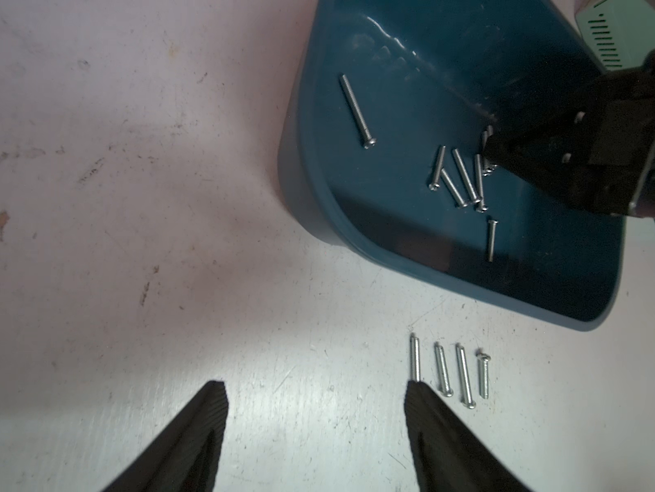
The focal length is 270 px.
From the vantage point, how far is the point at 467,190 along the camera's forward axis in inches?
8.69

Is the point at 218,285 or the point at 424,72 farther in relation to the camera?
the point at 424,72

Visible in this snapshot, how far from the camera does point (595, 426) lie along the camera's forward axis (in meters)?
0.32

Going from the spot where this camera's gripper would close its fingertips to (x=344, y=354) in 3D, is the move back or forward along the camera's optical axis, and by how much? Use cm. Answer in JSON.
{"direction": "forward", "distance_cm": 7.5}

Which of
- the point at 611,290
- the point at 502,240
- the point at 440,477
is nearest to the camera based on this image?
the point at 440,477

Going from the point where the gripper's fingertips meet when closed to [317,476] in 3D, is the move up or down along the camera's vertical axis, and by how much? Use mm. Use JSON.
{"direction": "down", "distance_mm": 77}

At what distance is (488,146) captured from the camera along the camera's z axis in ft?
0.73

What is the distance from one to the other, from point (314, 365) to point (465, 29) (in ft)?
0.71

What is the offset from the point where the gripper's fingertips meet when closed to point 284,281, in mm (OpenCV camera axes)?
(-19, -31, 58)

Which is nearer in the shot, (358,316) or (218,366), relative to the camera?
(218,366)

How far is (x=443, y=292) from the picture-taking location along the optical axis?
212 mm

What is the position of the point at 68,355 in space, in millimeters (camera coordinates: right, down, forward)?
(-109, 43, 109)

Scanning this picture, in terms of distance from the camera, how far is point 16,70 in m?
0.10

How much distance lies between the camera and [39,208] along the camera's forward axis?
4.14 inches

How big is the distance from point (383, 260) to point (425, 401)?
43 millimetres

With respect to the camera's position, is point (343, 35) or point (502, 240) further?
point (502, 240)

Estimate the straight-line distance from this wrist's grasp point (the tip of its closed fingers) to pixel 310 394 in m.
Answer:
0.07

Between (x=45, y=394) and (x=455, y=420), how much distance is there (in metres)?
0.15

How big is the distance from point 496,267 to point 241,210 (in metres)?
0.21

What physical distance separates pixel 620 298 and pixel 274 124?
0.45 metres

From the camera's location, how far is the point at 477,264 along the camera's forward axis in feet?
0.73

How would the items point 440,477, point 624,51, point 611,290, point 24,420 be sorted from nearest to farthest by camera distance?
point 440,477
point 24,420
point 611,290
point 624,51

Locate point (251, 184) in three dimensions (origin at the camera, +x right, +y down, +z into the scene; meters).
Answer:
(-0.041, -0.031, 0.145)

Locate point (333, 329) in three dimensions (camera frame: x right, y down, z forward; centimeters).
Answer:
(0.3, 4.7, 16.8)

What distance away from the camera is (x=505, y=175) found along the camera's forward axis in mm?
243

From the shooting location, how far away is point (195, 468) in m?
0.08

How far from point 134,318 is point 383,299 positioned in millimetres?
141
